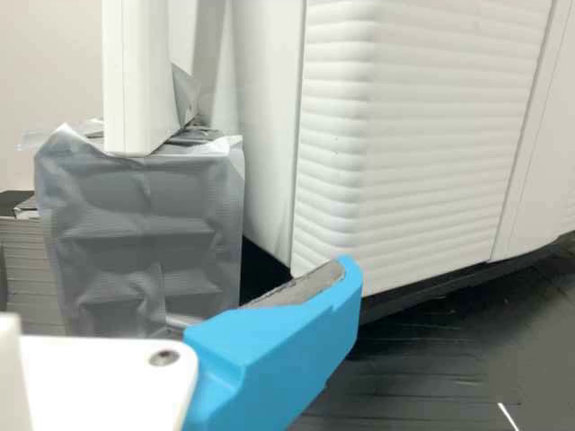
Q: The spot at (359, 47) closer than 20cm to the lens?
A: yep
Q: Camera-to-spot at (4, 30) range, in centimeters?
A: 46.1
Q: Using depth, how far is the spot at (4, 30) from the spot at (359, 47), in centimeters?
A: 52.3
Q: From the camera, how far is the spot at (4, 22), in centimeters?
A: 45.8
